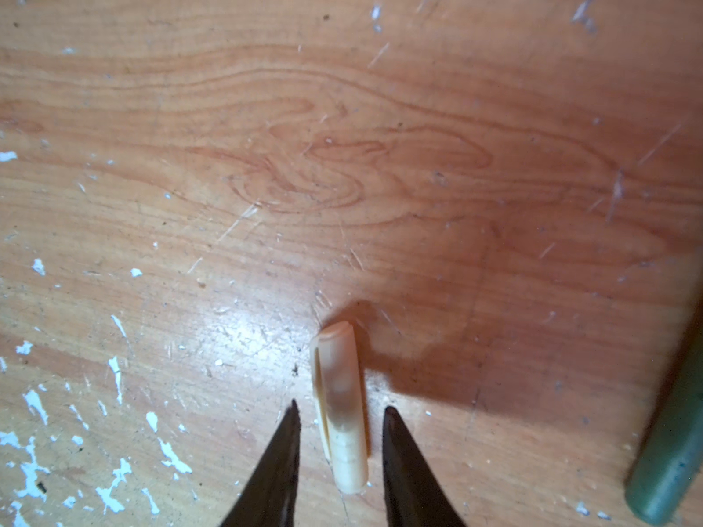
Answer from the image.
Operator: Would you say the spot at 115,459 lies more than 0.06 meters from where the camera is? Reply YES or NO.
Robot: YES.
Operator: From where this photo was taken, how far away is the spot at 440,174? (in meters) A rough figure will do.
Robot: Estimated at 0.09 meters.
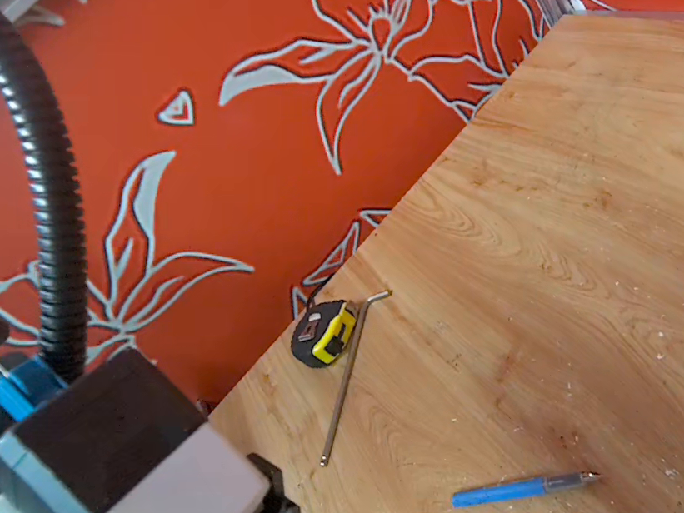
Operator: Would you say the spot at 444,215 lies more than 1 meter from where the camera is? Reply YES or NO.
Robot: NO.
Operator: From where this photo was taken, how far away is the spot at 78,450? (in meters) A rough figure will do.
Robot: Estimated at 0.13 meters.
